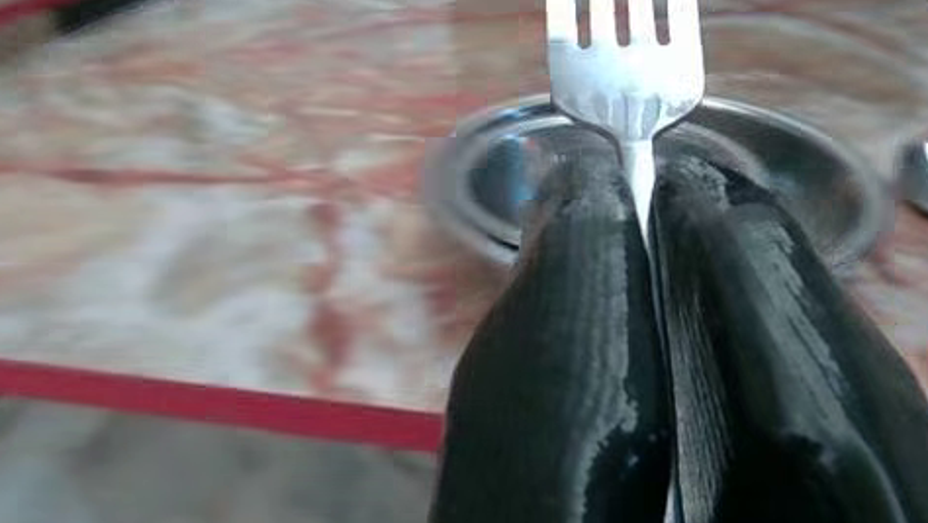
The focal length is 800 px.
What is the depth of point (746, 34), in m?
0.63
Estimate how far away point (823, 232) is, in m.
0.29
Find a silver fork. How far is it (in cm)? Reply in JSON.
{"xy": [629, 93], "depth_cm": 11.4}
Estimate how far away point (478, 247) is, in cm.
25.3
